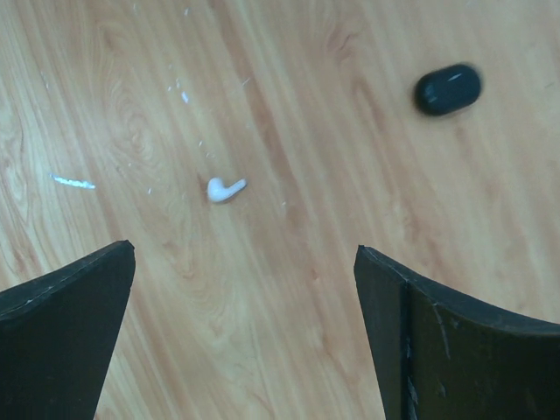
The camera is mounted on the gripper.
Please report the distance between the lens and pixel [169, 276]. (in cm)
28.2 centimetres
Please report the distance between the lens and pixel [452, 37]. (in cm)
36.2 centimetres
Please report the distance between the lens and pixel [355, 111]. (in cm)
33.1 centimetres
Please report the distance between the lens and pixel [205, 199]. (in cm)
29.3 centimetres
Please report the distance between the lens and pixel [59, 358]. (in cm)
9.2 centimetres
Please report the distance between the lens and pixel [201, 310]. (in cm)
28.7 centimetres
